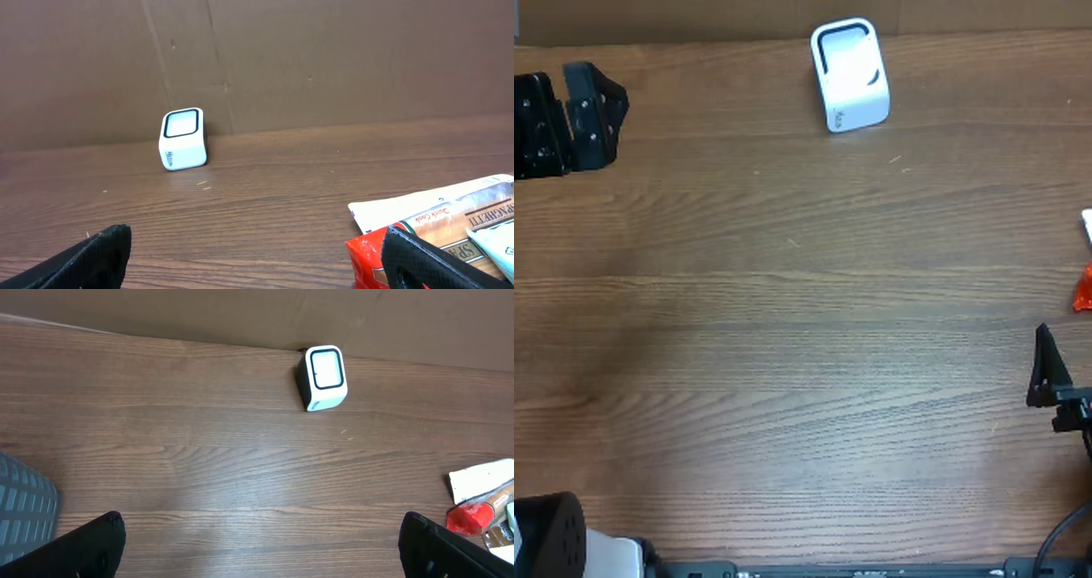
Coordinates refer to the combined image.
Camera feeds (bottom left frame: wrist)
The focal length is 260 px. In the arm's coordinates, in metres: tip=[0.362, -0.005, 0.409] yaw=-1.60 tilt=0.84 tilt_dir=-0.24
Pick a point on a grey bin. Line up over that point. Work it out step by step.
Grey bin: at (24, 507)
Spot straight below the gripper: (207, 530)
Offset right in the picture ≈ -0.237 m
Offset up in the picture ≈ 0.026 m
Picture right, in the arm's axes = (cos(yaw), sin(yaw)) = (cos(-1.60), sin(-1.60)) = (-0.029, -1.000)
Picture up, in the arm's axes = (-sin(yaw), cos(yaw)) = (1.000, -0.029)
Move = offset right × picture right + offset up × picture up = -0.237 × (-0.029, -1.000) + 0.026 × (1.000, -0.029) = (0.033, 0.236) m
New position = tip + move = (0.362, -0.005) + (0.033, 0.236) = (0.395, 0.231) m
Length of the move = √(0.033² + 0.236²) = 0.238 m
Lined up before moving (within 0.02 m)? 0.238 ≥ 0.02, so no
